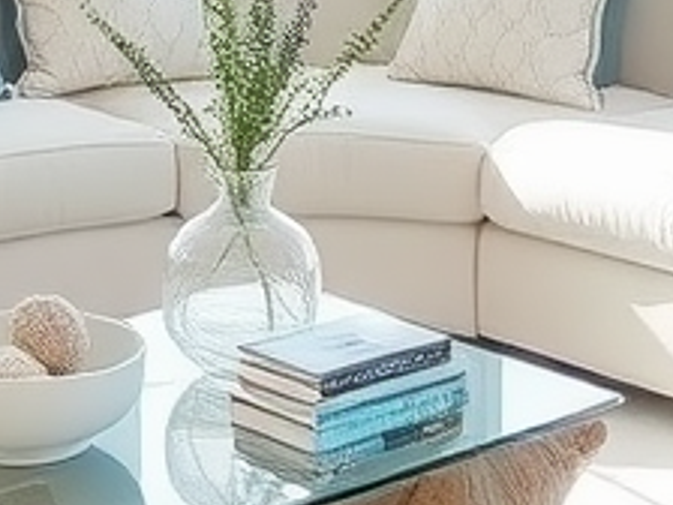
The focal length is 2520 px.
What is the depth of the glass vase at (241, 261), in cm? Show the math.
Edge pixels: (167, 331), (311, 237)
Physical size ≈ 22.6 cm
Size in the image = √((311 − 167)² + (331 − 237)²) = 172 px
Depth = focal length × physical size / size in the image = 2520 × 22.6 / 172 = 331.1 cm
